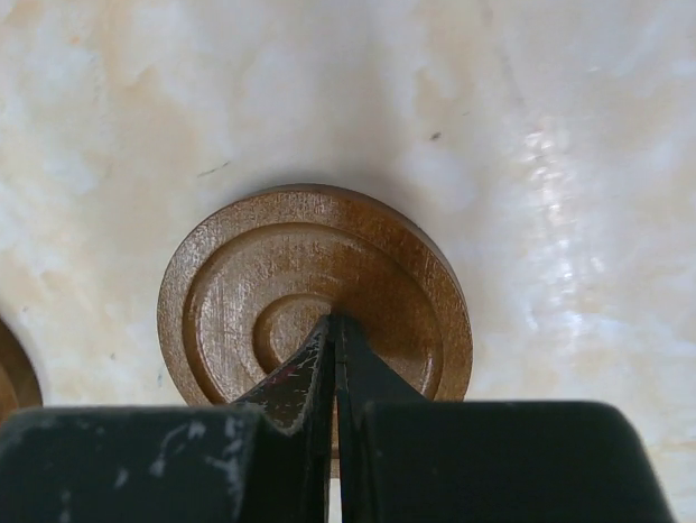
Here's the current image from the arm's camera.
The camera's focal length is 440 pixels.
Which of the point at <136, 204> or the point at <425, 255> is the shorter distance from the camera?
point at <425, 255>

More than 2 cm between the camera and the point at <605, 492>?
yes

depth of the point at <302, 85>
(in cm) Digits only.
13.3

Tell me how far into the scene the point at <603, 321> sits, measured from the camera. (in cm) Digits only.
14.1

